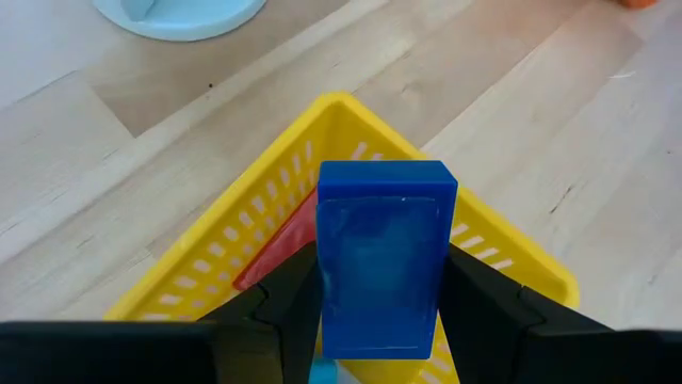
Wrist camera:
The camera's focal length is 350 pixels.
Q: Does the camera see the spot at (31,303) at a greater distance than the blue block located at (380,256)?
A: yep
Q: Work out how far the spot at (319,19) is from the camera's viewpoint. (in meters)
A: Estimated at 0.200 meters.
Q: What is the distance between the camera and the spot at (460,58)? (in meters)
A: Estimated at 0.209 meters.
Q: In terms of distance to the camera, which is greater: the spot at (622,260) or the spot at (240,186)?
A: The spot at (622,260) is the farther one.
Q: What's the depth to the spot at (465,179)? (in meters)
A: Estimated at 0.188 meters.
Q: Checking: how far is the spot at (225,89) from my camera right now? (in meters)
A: 0.179 meters.
